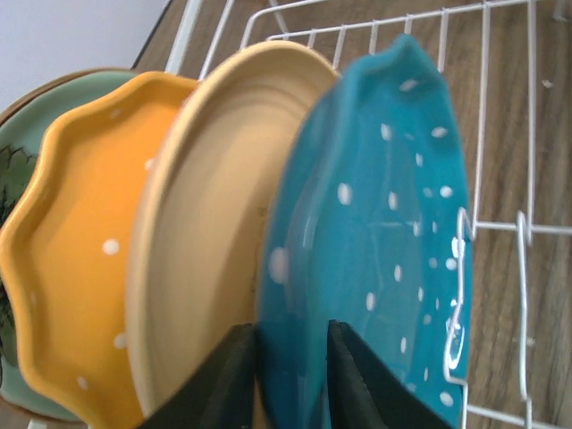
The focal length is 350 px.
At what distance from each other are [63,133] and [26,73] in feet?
1.220

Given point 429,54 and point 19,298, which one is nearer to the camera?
point 19,298

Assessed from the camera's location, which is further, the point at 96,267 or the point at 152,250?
the point at 96,267

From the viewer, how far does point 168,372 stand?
0.106 m

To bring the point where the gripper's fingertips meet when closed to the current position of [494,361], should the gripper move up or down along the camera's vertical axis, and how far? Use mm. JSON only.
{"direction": "down", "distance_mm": 56}

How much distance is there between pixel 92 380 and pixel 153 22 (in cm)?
54.0

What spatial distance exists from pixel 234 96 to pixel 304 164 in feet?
0.193

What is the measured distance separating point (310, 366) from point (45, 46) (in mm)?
509

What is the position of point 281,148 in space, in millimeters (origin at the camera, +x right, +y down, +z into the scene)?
(-4, -33, 167)

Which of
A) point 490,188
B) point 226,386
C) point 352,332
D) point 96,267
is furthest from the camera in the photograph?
point 490,188

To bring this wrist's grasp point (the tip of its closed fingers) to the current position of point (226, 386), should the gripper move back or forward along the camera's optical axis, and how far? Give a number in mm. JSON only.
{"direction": "back", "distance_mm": 34}

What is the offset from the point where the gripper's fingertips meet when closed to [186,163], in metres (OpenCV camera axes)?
(-0.034, -0.052, 0.017)

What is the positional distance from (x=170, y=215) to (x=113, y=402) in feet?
0.371

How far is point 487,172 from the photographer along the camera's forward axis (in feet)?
0.846

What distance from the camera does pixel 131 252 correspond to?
91mm

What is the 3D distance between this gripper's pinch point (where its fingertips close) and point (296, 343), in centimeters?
1.3

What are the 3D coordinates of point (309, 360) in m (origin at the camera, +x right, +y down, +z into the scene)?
(0.005, 0.034, 0.083)

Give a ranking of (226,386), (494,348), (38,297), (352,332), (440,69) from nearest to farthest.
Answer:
(226,386) → (352,332) → (38,297) → (494,348) → (440,69)

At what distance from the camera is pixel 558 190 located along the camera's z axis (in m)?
0.237

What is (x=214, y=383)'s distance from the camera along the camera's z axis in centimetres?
6.2

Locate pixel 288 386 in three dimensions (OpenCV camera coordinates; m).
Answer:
(0.000, 0.041, 0.084)

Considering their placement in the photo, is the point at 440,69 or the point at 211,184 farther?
the point at 440,69

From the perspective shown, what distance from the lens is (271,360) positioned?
8.6 centimetres

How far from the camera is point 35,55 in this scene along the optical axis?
41.0 cm

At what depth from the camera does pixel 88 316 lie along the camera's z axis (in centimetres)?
15.8

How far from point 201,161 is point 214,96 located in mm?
22

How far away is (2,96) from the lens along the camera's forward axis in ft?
1.289
